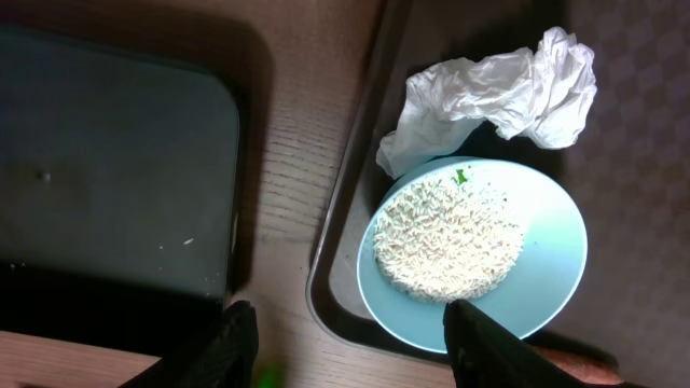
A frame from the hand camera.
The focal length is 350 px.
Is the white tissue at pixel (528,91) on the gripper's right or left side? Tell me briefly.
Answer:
Should be right.
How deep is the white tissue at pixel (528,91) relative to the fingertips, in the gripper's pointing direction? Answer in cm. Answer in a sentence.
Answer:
That'd be 9.4 cm.
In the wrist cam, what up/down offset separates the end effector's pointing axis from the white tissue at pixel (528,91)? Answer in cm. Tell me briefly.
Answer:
4.5 cm up.
